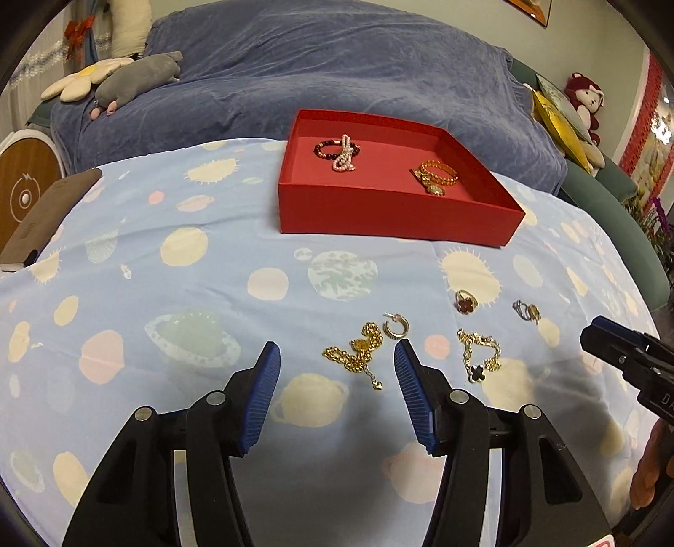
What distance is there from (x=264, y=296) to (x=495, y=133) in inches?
39.64

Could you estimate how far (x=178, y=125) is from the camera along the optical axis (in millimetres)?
588

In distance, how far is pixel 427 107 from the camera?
2.278 ft

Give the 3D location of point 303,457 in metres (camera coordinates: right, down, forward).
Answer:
(-0.018, 0.093, 0.115)

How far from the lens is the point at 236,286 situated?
177mm

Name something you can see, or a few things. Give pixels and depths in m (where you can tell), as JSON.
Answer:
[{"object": "gold chain bracelet", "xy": [358, 356]}, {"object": "planet-print cloth", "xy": [169, 295], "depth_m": 0.163}]

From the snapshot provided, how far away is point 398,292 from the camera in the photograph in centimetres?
19.3

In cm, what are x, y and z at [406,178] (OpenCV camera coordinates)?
(8.7, -13.4, 30.9)

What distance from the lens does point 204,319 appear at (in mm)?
157

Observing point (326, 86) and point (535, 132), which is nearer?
point (326, 86)

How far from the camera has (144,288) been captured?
16.2 cm

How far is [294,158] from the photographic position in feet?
0.99

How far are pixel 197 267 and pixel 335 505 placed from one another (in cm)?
18.7

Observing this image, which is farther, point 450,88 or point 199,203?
point 450,88

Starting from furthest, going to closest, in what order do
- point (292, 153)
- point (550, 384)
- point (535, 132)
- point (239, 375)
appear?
point (535, 132)
point (292, 153)
point (550, 384)
point (239, 375)

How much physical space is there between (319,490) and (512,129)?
1.26m

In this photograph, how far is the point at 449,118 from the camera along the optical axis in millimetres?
701

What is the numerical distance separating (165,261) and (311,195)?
0.13 m
